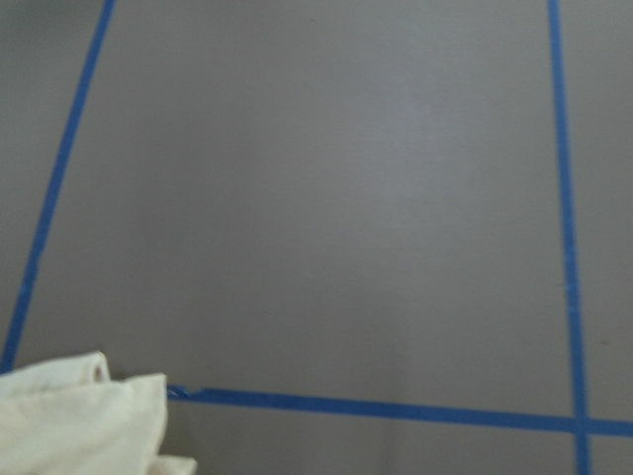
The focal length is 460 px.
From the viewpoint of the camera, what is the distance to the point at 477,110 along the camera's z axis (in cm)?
38.1

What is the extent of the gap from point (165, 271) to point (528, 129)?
30.9 centimetres

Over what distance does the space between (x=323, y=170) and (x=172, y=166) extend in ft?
0.39

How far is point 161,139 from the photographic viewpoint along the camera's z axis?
370 millimetres

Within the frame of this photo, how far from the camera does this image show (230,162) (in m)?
0.36

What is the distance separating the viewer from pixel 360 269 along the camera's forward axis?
1.106 ft

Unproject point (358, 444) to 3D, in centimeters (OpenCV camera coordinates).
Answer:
(2.7, 13.7, 30.0)

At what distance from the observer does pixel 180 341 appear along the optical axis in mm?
320

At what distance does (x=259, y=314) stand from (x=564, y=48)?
348mm

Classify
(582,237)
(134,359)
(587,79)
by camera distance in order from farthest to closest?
(587,79), (582,237), (134,359)

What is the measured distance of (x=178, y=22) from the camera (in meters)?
0.41

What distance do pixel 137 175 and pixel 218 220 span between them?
0.07 metres

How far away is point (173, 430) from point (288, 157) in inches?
8.43

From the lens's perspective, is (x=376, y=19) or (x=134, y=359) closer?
(x=134, y=359)

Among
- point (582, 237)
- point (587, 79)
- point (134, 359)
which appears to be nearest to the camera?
point (134, 359)

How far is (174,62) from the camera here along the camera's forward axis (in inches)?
15.51

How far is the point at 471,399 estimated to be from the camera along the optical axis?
0.31m

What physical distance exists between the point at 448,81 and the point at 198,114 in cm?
21.3

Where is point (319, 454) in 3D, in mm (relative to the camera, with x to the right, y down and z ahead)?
(1, 142, 298)

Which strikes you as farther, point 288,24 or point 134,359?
point 288,24

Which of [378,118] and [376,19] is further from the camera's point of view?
[376,19]

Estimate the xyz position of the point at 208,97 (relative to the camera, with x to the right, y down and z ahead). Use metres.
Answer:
(-0.092, -0.116, 0.383)

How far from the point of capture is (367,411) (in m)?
0.31
